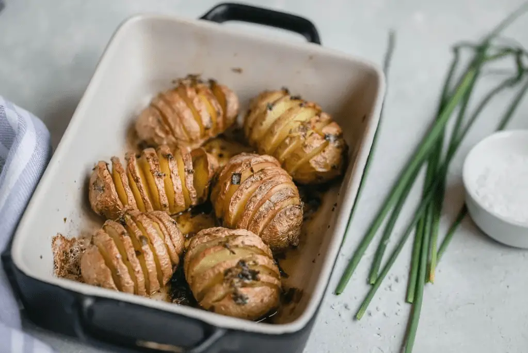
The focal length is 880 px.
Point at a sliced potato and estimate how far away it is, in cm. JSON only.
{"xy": [297, 137], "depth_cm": 53.1}
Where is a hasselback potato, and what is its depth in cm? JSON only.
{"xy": [152, 181], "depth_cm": 51.1}
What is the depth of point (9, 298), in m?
0.47
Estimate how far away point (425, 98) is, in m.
0.64
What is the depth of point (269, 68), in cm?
56.6
